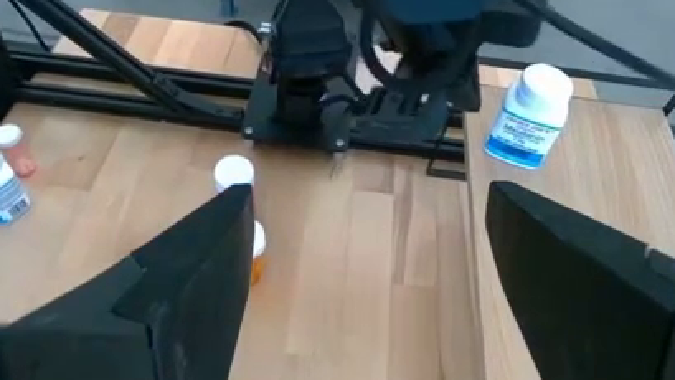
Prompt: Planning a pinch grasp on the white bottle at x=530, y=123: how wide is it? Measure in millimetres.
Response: ~48 millimetres

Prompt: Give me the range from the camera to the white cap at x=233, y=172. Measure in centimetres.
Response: ~51.2 centimetres

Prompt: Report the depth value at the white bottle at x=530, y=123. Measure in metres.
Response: ~0.418 metres

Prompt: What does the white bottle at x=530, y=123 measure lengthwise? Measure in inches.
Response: ~3.4 inches

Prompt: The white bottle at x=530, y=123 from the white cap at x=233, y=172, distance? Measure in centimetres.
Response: ~27.2 centimetres

